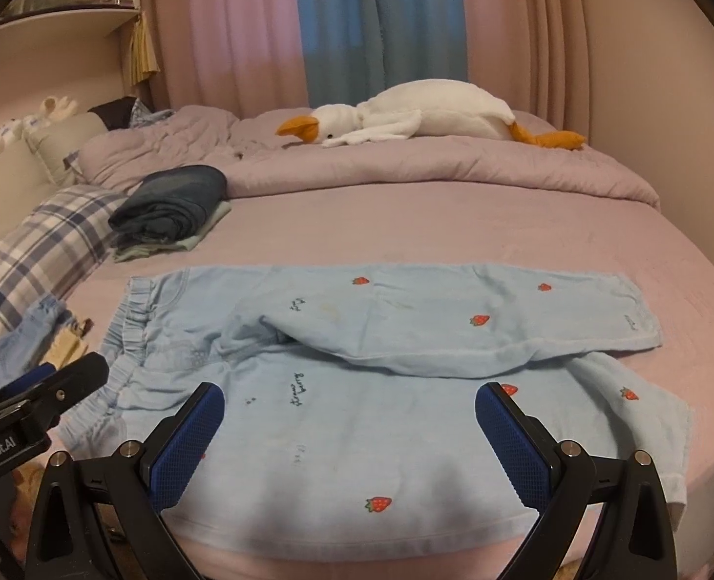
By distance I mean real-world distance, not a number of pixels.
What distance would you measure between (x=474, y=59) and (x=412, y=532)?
1.67 metres

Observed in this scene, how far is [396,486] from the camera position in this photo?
18.2cm

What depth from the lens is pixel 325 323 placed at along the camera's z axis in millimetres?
266

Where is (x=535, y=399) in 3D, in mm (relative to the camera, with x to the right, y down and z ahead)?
(158, 95, 220)

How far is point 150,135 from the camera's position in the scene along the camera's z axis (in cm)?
78.9

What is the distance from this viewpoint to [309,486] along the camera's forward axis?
184 millimetres

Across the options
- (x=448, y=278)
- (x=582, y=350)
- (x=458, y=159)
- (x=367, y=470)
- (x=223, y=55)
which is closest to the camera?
(x=367, y=470)

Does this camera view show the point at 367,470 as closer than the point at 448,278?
Yes

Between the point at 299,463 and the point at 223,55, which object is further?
the point at 223,55

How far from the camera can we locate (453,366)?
0.25m

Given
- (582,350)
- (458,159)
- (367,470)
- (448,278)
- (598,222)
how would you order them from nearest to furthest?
(367,470) < (582,350) < (448,278) < (598,222) < (458,159)

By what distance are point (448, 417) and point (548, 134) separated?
93.2 centimetres

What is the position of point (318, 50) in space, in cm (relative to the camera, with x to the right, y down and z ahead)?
(-17.7, -114.7, 109.4)

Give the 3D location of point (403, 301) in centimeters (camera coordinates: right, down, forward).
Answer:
(5.0, 1.3, 32.3)

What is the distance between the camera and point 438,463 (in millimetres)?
192

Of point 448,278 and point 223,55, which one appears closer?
point 448,278

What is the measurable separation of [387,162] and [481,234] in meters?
0.29

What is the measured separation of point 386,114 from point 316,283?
0.66m

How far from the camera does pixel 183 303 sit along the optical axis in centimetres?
33.8

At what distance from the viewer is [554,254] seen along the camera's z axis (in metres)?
0.39

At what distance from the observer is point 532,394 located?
0.733 feet

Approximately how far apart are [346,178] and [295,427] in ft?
1.80

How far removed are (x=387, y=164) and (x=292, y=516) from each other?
0.64 metres
